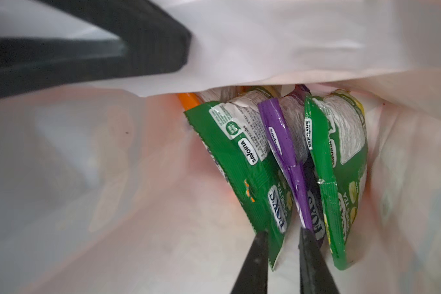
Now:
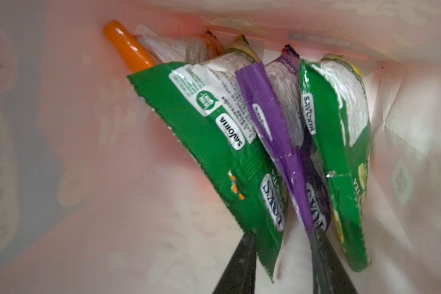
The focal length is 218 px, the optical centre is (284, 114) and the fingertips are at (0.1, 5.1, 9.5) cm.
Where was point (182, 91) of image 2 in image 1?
[216, 121]
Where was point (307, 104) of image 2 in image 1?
[308, 126]
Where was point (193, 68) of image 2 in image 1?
[225, 105]
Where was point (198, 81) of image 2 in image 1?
[227, 114]
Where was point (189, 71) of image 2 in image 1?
[222, 108]
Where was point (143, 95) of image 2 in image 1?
[192, 124]
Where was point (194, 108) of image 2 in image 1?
[224, 133]
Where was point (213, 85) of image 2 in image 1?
[237, 117]
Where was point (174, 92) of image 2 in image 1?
[211, 122]
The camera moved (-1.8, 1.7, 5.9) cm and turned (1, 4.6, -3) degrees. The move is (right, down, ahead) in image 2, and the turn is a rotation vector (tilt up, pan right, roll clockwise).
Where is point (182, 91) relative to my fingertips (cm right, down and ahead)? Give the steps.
In image 1: (216, 121)
Lens distortion: small
With the camera's turn undone = (216, 121) rotated by (-1, -4.6, 3) degrees = (196, 121)
Parallax in y = 121 - 91 = 30 px
Pixels from centre = 121 - 114 = 7 px
Depth = (focal length × move down - pixels from centre × move ahead) / parallax = (218 × 1.7 - 7 × 5.9) / 30 = (370.6 - 41.3) / 30 = 329.3 / 30 = 11.0 cm
Right of the camera = (x - centre x) × depth / focal length = (182 - 284) × 11.0 / 218 = -5.1 cm
Down from the camera = (y - centre y) × depth / focal length = (91 - 114) × 11.0 / 218 = -1.2 cm
Offset = (right, down, depth) - fingertips = (-5.1, -1.2, 11.0) - (0.1, 5.1, 9.5) = (-5.2, -6.3, 1.5) cm
If I closed now, would that point be between the fingertips? no
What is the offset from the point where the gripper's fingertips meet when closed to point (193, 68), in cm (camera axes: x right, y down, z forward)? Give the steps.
In image 1: (225, 105)
Lens distortion: small
With the camera's turn undone = (225, 105) rotated by (-1, -4.6, 3) degrees = (206, 105)
Parallax in y = 105 - 68 = 37 px
Pixels from centre = 105 - 114 = -9 px
Depth = (focal length × move down - pixels from centre × move ahead) / parallax = (218 × 1.7 - (-9) × 5.9) / 37 = (370.6 - (-53.1)) / 37 = 423.7 / 37 = 11.5 cm
Right of the camera ≈ -4.8 cm
Down from the camera ≈ -2.2 cm
Offset = (right, down, depth) - fingertips = (-4.8, -2.2, 11.5) - (0.1, 5.1, 9.5) = (-4.9, -7.3, 2.0) cm
If I closed now, would that point be between the fingertips? no
